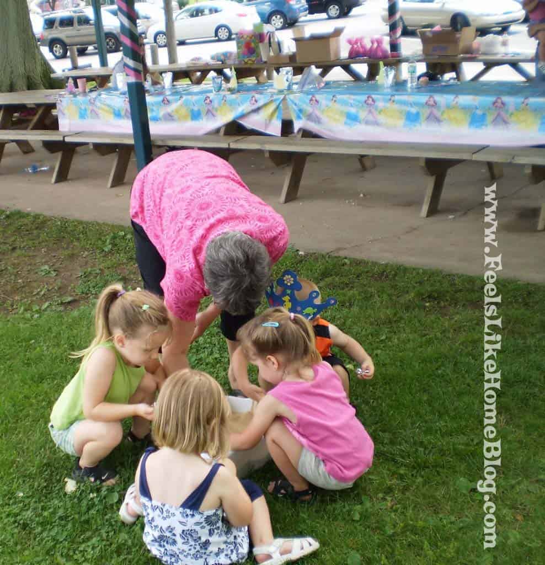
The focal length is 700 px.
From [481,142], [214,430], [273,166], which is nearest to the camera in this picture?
[214,430]

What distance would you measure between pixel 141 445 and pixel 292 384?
87cm

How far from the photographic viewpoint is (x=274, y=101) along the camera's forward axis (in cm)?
620

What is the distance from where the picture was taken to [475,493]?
2.49 meters

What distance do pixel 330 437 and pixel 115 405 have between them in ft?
2.62

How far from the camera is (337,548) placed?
2.31 metres

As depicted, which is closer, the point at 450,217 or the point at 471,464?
the point at 471,464

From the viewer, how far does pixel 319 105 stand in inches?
236

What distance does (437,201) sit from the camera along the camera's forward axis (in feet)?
18.6

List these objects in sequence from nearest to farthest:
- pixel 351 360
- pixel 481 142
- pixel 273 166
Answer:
pixel 351 360 → pixel 481 142 → pixel 273 166

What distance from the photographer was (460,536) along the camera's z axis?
2307 mm

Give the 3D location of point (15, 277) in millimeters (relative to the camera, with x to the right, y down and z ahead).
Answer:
(-1820, -37, 4941)

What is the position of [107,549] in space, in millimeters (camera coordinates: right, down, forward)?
(-563, 909, 2377)

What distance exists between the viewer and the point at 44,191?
7309 mm

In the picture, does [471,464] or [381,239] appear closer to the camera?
[471,464]

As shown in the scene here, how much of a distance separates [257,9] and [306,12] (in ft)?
5.30

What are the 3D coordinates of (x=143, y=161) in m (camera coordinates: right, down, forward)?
(-0.90, -0.85, 4.87)

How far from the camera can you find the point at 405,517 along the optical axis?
2414mm

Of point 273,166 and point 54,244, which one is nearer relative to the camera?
point 54,244

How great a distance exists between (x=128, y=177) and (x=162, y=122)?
3.07 ft

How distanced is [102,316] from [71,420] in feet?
1.41

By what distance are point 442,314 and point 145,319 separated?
1.97 m

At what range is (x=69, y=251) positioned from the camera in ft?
17.6
